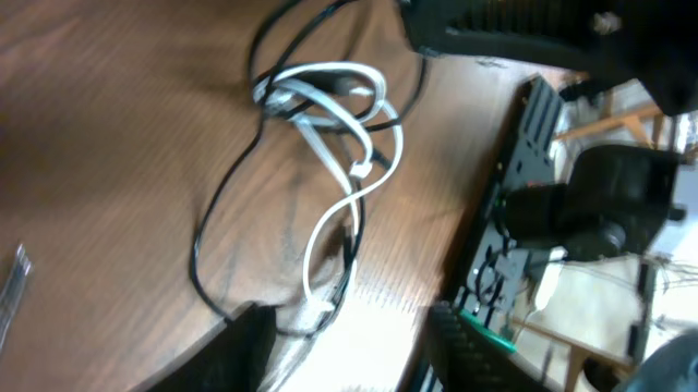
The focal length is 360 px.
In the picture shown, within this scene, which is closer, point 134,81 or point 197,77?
point 134,81

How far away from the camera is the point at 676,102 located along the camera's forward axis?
110 millimetres

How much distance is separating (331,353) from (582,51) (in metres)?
0.281

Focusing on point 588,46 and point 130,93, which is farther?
point 130,93

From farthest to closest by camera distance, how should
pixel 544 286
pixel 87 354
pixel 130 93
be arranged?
pixel 544 286 → pixel 130 93 → pixel 87 354

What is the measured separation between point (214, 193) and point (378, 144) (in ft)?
0.534

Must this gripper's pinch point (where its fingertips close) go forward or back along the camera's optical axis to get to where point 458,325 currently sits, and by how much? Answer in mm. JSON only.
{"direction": "back", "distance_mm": 18}

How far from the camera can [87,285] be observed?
23.4 cm

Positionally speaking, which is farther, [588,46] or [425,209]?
[425,209]

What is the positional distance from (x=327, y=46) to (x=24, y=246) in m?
0.281

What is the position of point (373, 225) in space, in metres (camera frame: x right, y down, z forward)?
(0.021, 0.028, 0.340)

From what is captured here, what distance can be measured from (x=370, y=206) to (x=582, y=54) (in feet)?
0.783

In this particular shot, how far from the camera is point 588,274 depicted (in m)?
2.013

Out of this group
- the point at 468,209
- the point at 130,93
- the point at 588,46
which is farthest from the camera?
the point at 468,209

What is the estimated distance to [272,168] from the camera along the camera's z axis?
0.989 ft

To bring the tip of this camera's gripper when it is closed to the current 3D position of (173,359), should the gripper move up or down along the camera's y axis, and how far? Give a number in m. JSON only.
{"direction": "down", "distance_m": 0.083}

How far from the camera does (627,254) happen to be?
284 millimetres

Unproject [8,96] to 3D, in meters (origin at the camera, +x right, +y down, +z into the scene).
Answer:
(-0.222, -0.065, 0.226)

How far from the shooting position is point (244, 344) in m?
0.072

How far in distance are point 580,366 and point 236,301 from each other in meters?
1.508

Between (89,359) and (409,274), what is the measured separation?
261mm

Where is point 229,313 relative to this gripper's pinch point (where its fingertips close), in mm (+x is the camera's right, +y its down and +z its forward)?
(-93, 56, 177)

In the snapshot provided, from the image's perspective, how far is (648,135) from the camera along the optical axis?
1514 millimetres

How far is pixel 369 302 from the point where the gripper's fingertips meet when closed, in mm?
242

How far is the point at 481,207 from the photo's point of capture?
0.400m

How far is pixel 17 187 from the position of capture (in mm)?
223

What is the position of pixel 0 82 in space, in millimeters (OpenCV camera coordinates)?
(-225, -74, 226)
